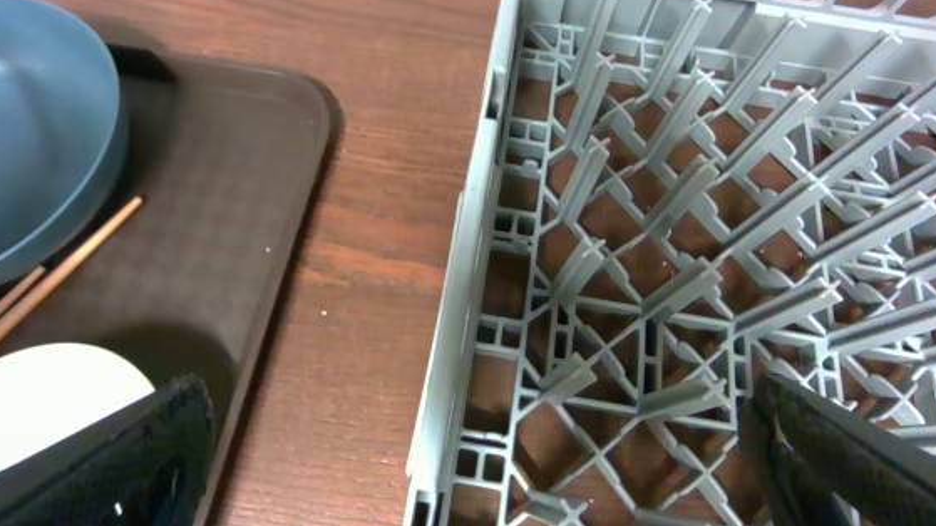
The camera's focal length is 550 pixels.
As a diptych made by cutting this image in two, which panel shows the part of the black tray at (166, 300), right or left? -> Left
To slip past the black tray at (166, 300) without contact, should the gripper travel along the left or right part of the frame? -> Right
